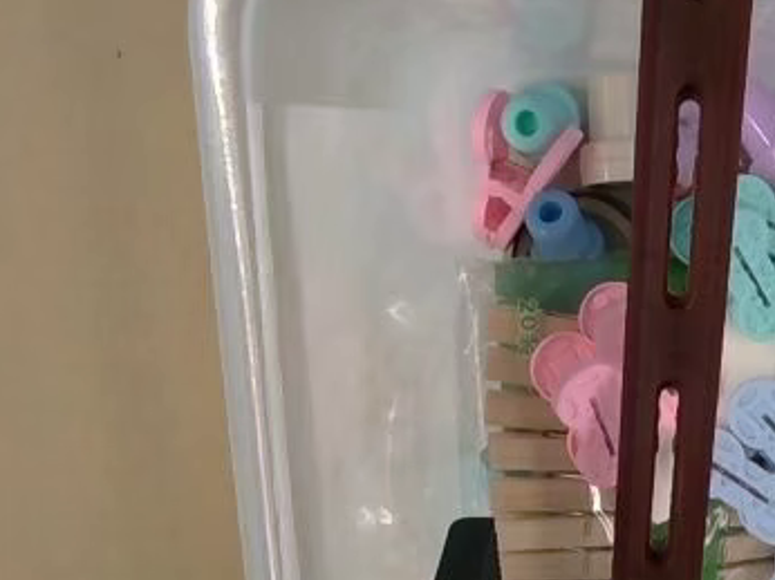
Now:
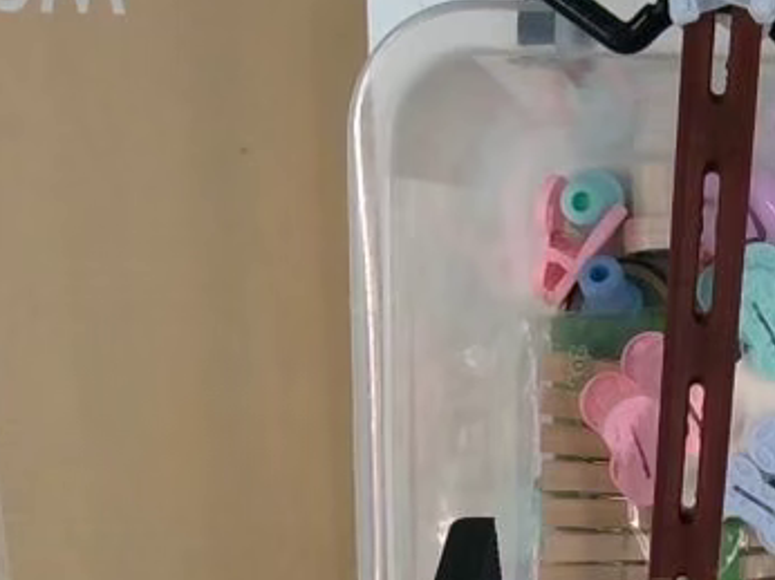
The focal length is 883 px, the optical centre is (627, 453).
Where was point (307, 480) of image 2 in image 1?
[220, 442]
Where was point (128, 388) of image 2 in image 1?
[2, 342]
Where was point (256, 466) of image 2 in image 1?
[160, 428]
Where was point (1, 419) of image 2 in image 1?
out of view
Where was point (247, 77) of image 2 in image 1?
out of view
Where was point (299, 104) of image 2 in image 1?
out of view
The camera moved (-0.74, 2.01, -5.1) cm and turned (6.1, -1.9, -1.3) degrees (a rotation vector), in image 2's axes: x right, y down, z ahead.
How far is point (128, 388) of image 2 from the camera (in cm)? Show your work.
In image 1: (2, 342)
Lens distortion: too large to triangulate
Estimated depth ≈ 45.9 cm
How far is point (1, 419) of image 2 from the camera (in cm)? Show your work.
In image 1: out of view, so can't triangulate
Estimated depth ≈ 46.9 cm
